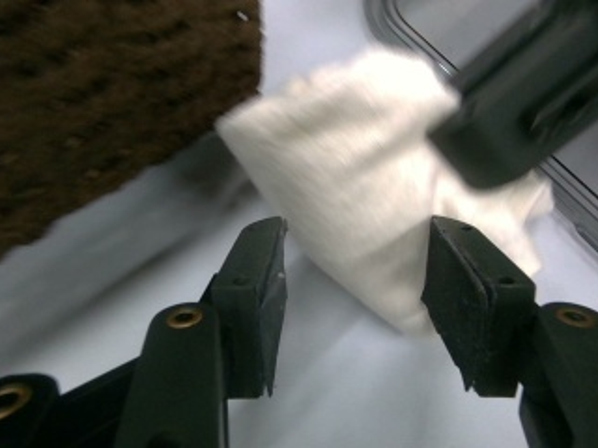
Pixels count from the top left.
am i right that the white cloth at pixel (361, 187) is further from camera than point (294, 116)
Yes
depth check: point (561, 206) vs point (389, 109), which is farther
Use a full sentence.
Of point (561, 206) and point (389, 109), the one with the larger depth is point (561, 206).
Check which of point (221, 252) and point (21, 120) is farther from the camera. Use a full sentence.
Comparing how far point (221, 252) and point (21, 120) are from the camera, the farther is point (221, 252).
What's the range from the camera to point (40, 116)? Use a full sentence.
From the viewpoint of this photo, point (40, 116) is 94 millimetres away.
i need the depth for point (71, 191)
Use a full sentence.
Judging by eye, point (71, 191) is 116 millimetres from the camera.
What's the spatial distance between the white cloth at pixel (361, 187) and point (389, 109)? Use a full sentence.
The vector from the white cloth at pixel (361, 187) to point (389, 109) has a length of 20 millimetres.
